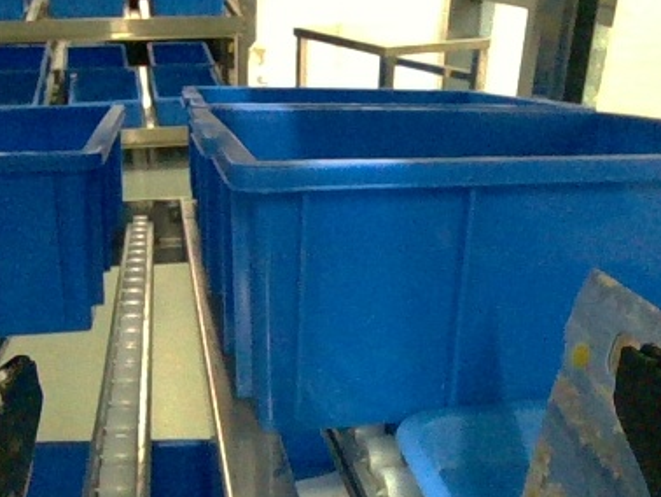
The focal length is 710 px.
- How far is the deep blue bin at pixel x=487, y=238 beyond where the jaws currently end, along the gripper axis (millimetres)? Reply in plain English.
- The approach depth from the fingertips to the deep blue bin at pixel x=487, y=238 is about 276 mm.
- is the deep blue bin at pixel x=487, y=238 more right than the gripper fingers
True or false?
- True
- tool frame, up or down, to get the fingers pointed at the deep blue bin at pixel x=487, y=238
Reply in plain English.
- In the end effector's frame, pointing straight at the deep blue bin at pixel x=487, y=238 requires the gripper to move down.
